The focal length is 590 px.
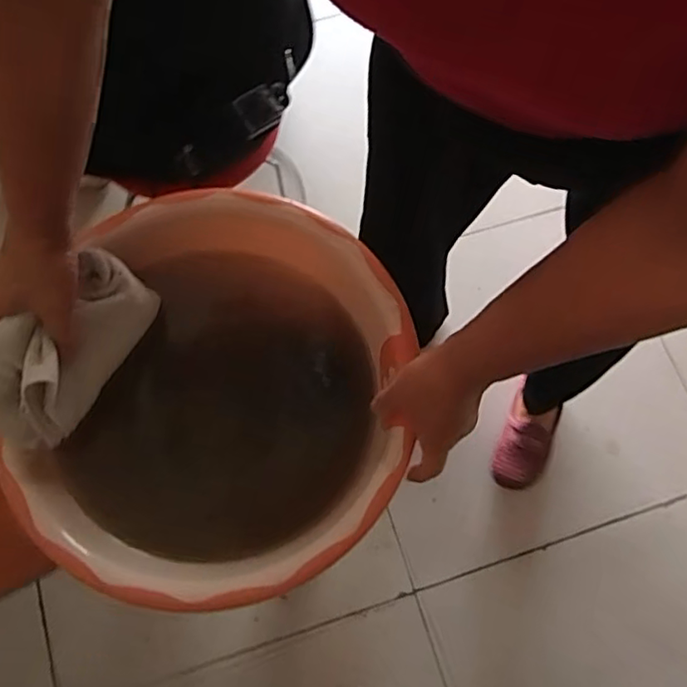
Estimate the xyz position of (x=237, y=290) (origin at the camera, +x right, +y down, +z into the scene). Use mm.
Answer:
(-115, -57, 646)

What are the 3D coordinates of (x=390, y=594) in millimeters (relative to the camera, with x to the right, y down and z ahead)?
(81, 428, 998)

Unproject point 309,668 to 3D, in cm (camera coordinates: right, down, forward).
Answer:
(-5.6, 53.1, 95.4)

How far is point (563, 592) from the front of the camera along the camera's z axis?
111.9 centimetres

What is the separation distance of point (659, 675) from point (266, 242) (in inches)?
40.57

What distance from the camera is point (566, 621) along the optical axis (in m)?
1.093

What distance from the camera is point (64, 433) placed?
0.504 meters

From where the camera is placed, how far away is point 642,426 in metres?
1.116

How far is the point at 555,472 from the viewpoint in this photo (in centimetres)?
109.6

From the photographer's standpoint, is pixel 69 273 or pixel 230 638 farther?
pixel 230 638

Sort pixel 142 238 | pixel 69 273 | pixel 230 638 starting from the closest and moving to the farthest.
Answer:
1. pixel 69 273
2. pixel 142 238
3. pixel 230 638

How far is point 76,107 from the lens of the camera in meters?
0.387

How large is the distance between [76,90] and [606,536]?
1.179 meters

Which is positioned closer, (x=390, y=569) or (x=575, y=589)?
(x=390, y=569)

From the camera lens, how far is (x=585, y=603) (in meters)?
1.116

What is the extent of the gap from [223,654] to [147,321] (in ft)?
2.165

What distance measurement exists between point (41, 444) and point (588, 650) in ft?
3.339

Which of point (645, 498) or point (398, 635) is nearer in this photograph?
point (398, 635)

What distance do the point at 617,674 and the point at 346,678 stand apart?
494mm

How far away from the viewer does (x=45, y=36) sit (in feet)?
1.078

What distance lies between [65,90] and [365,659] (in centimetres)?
92.1

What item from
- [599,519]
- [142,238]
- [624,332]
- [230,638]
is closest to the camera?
[624,332]

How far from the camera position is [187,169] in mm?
798
